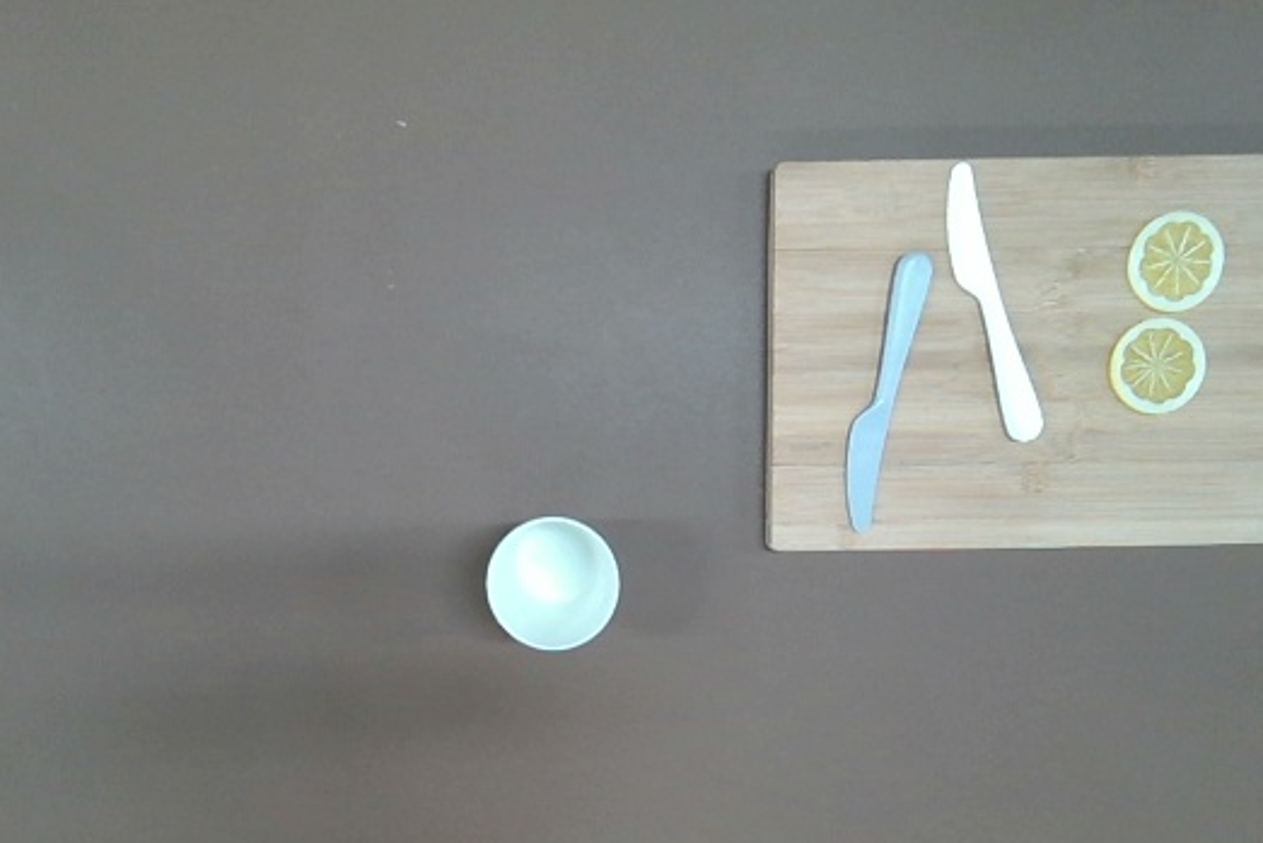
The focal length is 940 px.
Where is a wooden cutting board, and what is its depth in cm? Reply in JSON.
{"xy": [1112, 472], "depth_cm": 59.8}
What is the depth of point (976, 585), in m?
0.619
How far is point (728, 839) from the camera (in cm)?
64.4
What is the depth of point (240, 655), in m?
0.626
